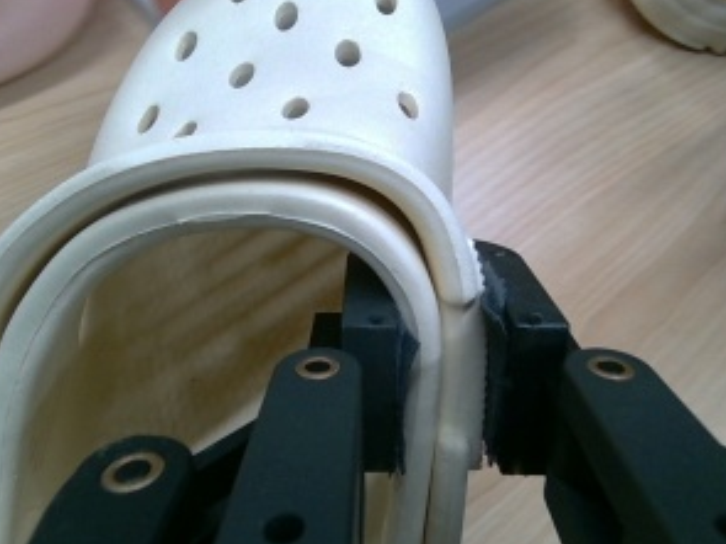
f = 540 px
<question>What distance is point (286, 57) from the camera at?</question>
<answer>11.4 cm.</answer>
<question>i need the depth for point (200, 50)</question>
<answer>12.5 cm.</answer>
<question>Give me the range from the camera to point (355, 60).</question>
<answer>11.9 cm.</answer>
<question>how far is it point (286, 57) to point (89, 28)</question>
<answer>18.1 cm.</answer>
